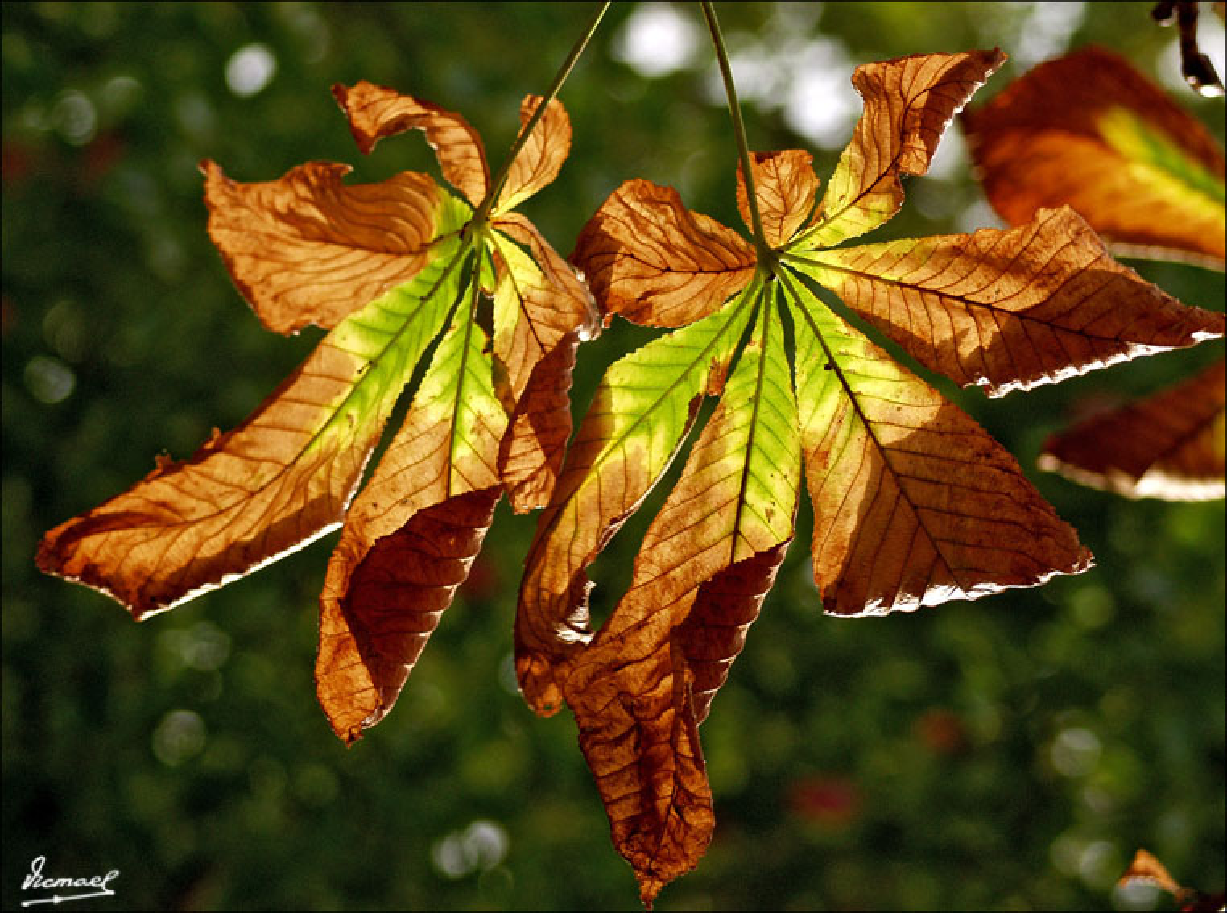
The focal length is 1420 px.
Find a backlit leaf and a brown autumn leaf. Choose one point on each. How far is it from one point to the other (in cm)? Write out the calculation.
Backlit leaf: pixel (801, 413), depth ≈ 29.8 cm
Brown autumn leaf: pixel (351, 392), depth ≈ 30.7 cm
Difference across the image ≈ 9.6 cm
Depth difference = 30.7 − 29.8 = 0.9 cm
Straight-line distance = √(difference across the image² + depth difference²) = √(9.6² + 0.9²) = 9.6 cm
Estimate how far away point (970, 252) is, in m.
0.28
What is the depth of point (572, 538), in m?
0.28
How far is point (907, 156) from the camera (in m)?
0.28
